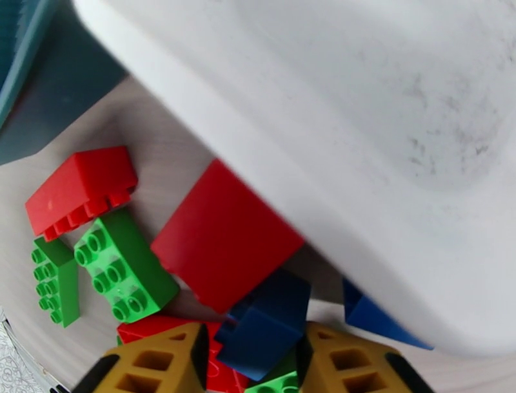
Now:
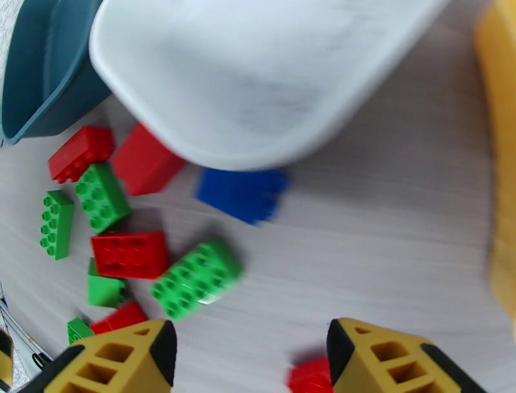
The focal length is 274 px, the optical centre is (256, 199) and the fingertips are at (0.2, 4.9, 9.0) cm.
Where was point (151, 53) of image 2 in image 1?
out of view
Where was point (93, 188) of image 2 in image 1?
[108, 258]
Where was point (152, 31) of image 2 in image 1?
out of view
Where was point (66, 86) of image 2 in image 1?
[23, 76]
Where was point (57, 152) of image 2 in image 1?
[37, 193]
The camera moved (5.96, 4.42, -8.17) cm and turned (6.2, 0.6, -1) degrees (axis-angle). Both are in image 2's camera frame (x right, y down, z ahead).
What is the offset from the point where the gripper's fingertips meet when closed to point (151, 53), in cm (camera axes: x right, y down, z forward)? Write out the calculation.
In image 1: out of view, so can't triangulate
Depth ≈ 15.4 cm
Right of the camera ≈ -7.1 cm
Down from the camera ≈ -9.8 cm
From the fingertips = (right, down, depth) - fingertips = (-7.1, -9.8, 15.4) - (0.2, 4.9, 9.0) = (-7.3, -14.7, 6.4) cm
Between the fingers? no
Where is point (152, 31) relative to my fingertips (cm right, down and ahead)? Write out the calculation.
In image 1: out of view, so can't triangulate
Depth ≈ 15.4 cm
Right of the camera ≈ -7.4 cm
Down from the camera ≈ -11.9 cm
From the fingertips = (right, down, depth) - fingertips = (-7.4, -11.9, 15.4) - (0.2, 4.9, 9.0) = (-7.6, -16.8, 6.4) cm
Between the fingers? no
